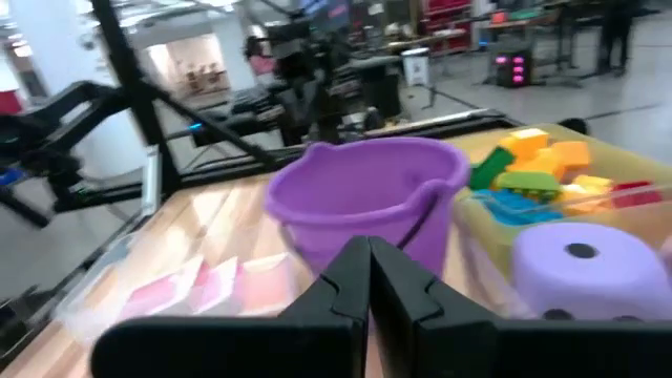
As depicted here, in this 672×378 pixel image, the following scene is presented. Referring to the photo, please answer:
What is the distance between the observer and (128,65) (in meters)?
0.645

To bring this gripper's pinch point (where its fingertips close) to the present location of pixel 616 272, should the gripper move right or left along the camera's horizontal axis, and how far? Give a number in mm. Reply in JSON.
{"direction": "right", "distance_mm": 153}

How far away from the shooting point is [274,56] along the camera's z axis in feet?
1.726

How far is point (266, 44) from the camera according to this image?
543mm

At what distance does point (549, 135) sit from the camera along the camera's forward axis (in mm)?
490

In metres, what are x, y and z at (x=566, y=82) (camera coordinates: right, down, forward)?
(2.876, -1.344, 4.225)

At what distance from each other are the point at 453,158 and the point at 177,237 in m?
0.429

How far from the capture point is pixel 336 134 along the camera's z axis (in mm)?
726

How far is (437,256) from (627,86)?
463.5cm

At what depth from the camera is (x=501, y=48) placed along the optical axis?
4457mm

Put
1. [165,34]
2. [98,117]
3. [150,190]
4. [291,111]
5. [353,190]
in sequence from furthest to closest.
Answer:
[165,34] → [98,117] → [150,190] → [291,111] → [353,190]

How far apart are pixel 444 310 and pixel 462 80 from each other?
5.545 meters

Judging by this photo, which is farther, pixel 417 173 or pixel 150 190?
pixel 150 190

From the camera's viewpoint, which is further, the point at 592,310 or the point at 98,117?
the point at 98,117

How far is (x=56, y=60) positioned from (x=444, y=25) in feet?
14.089

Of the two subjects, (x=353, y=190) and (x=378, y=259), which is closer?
(x=378, y=259)

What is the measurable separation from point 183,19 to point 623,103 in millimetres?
4611

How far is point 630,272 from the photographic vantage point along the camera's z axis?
19.6 centimetres

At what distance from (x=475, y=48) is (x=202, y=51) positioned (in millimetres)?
3566

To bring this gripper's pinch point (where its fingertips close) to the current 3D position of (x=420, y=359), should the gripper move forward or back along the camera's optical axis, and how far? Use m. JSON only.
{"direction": "back", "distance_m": 0.050}

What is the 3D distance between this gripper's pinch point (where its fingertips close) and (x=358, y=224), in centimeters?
10.2

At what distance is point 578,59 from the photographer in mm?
4445

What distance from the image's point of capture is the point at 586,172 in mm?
430

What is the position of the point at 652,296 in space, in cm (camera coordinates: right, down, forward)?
(17.3, 5.8, 18.6)

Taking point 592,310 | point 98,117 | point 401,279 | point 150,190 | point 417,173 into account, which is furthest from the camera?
point 98,117

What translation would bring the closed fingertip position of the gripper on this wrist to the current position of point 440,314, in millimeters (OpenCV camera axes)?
(8, 3, -50)

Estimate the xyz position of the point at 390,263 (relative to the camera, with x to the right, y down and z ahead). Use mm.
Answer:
(13, 18, 84)
